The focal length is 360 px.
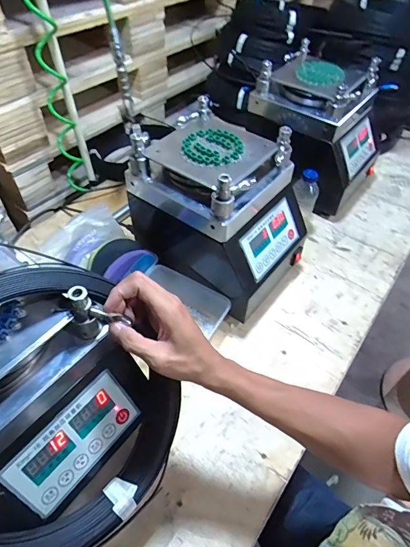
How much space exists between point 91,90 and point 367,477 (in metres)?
1.038

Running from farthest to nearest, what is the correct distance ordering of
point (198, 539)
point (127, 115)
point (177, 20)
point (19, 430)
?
point (177, 20), point (127, 115), point (198, 539), point (19, 430)

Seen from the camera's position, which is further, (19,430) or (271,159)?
(271,159)

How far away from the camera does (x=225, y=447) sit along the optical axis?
567 mm

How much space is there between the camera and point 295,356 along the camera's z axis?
2.221ft

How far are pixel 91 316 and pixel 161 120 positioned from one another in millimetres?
949

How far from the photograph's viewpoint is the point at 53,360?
395mm

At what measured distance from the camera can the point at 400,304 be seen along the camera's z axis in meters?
1.675

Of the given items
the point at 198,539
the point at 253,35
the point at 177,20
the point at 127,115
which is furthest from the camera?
the point at 177,20

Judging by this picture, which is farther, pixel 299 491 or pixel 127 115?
pixel 127 115

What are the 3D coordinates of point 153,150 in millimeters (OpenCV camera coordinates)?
(-88, -208, 614)

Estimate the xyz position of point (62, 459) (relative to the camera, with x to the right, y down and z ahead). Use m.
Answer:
(-0.163, 0.213, 0.416)

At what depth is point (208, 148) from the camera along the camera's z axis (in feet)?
1.979

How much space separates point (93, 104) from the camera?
3.273 ft

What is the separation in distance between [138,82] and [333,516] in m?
1.124

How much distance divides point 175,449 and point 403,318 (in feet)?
4.803

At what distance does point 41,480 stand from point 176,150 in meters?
0.497

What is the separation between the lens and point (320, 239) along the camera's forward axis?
2.867 ft

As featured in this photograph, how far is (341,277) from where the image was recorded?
0.797 metres

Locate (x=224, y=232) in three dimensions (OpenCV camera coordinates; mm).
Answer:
(30, -63, 562)

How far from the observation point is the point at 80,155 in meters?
0.920

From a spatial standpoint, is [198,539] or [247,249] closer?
[198,539]

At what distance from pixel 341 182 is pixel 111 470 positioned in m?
0.745
